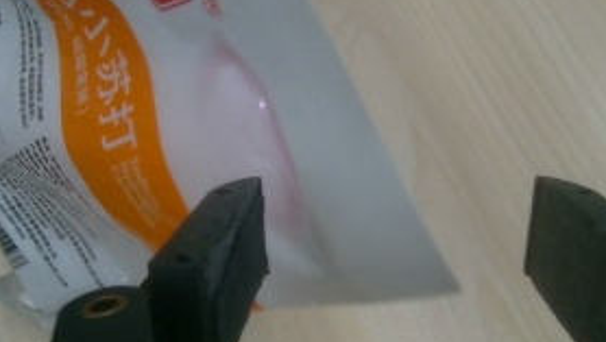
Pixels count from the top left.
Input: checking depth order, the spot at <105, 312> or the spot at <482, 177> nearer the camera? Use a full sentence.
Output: In this photo, of the spot at <105, 312> and the spot at <482, 177>, the one closer to the camera is the spot at <105, 312>.
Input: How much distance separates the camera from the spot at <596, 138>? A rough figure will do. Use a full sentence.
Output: The camera is separated from the spot at <596, 138> by 26 centimetres.
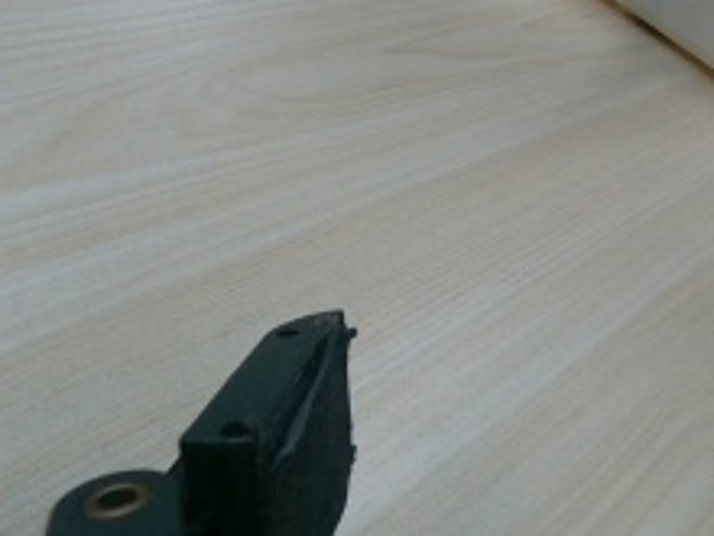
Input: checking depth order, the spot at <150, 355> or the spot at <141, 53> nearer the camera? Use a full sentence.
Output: In this photo, of the spot at <150, 355> and the spot at <141, 53>, the one closer to the camera is the spot at <150, 355>.
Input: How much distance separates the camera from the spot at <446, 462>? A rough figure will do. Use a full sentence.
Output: The camera is separated from the spot at <446, 462> by 17 centimetres.
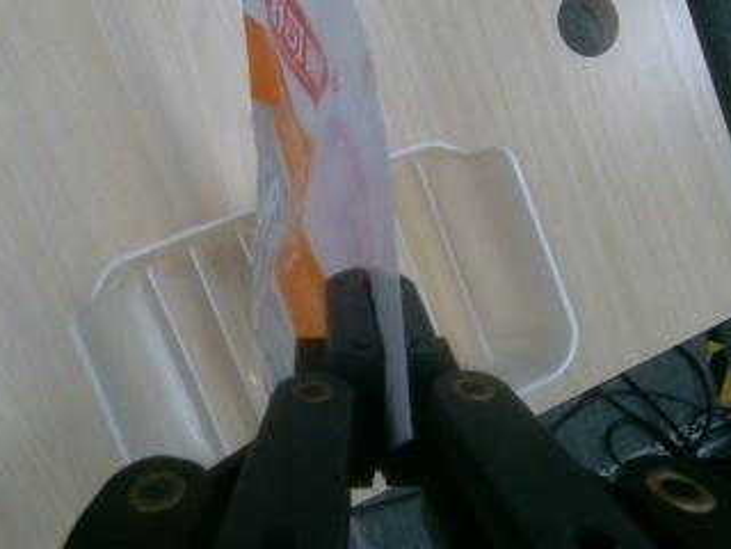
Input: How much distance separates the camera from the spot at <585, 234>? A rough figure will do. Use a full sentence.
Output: The camera is separated from the spot at <585, 234> by 37 centimetres.
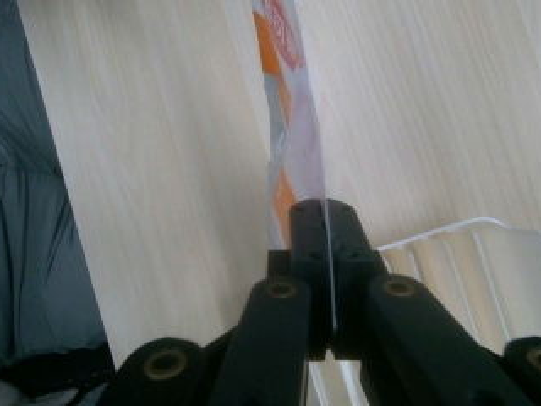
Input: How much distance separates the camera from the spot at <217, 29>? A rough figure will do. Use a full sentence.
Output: The camera is separated from the spot at <217, 29> by 36 centimetres.
